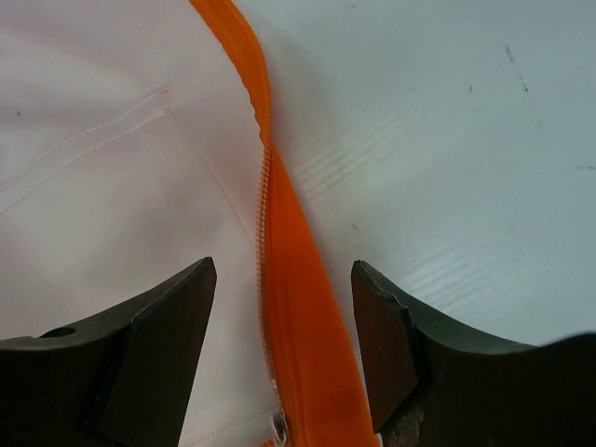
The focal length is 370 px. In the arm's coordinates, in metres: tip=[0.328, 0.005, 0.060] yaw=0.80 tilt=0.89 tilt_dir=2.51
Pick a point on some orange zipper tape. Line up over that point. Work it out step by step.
Orange zipper tape: at (295, 308)
Where the gripper would land: (293, 263)
Error right in the image ≈ 0.002 m
Error up in the image ≈ -0.021 m
Image right, in the arm's axes = (cos(yaw), sin(yaw)) = (cos(0.80), sin(0.80)) = (0.697, 0.717)
Image up, in the arm's axes = (-sin(yaw), cos(yaw)) = (-0.717, 0.697)
Move = error right × image right + error up × image up = 0.002 × (0.697, 0.717) + (-0.021) × (-0.717, 0.697) = (0.016, -0.013) m
Goal = tip + move = (0.328, 0.005) + (0.016, -0.013) = (0.344, -0.008) m
Length of the move = √(0.016² + (-0.013)²) = 0.021 m
Lined up before moving (within 0.02 m)? 0.021 ≥ 0.02, so no
